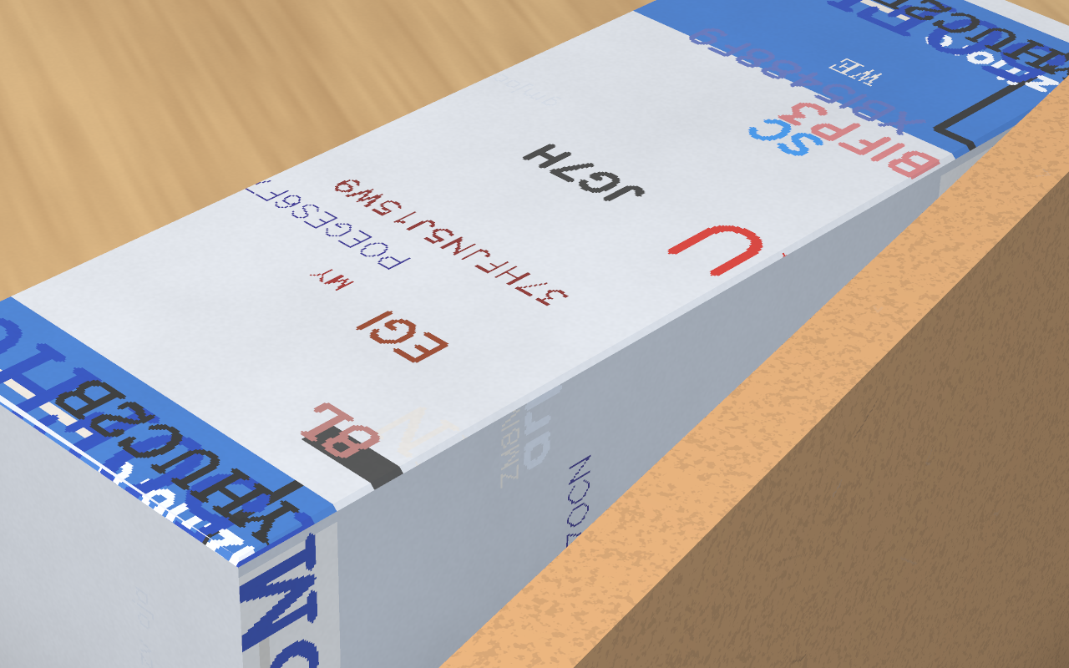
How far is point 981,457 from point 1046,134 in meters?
0.042

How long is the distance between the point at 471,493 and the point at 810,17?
0.472 feet

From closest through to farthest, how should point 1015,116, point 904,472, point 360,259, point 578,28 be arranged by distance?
point 904,472, point 360,259, point 1015,116, point 578,28

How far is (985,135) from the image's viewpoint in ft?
1.500

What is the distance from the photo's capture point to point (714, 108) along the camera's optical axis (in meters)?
0.463

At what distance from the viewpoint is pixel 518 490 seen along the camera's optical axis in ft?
1.303

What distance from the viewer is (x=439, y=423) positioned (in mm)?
384

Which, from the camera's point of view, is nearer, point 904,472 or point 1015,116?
point 904,472

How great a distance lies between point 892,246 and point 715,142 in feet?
0.426

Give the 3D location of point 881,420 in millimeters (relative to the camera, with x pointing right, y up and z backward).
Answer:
(40, -10, -312)

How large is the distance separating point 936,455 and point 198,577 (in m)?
0.102

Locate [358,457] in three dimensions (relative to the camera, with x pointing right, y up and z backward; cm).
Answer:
(-2.4, -1.7, -37.6)

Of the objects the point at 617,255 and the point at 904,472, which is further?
the point at 617,255

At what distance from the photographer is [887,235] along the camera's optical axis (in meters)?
0.446

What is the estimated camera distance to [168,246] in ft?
1.383

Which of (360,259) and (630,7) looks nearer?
(360,259)

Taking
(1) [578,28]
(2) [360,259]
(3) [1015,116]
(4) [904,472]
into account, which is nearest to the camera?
(4) [904,472]

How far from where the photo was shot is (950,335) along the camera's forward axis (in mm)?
323

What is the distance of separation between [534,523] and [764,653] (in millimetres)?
104

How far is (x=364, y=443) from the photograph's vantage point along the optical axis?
0.379 meters

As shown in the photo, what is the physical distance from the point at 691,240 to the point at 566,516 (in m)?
0.050

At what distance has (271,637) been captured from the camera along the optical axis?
368 millimetres

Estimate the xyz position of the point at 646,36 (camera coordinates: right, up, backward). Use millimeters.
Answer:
(20, 53, -485)
